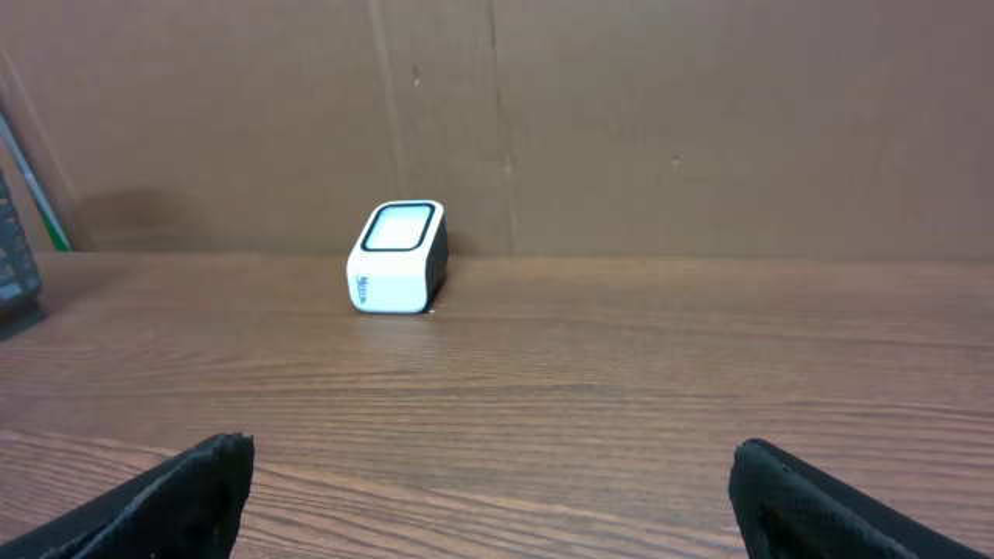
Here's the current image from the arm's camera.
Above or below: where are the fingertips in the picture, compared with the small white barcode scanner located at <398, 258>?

Below.

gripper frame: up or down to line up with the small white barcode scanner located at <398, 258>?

Down.

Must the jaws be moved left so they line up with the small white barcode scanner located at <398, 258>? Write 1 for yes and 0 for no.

1

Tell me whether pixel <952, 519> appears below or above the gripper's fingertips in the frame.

Below.

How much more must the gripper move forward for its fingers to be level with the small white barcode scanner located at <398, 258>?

0.410 m.

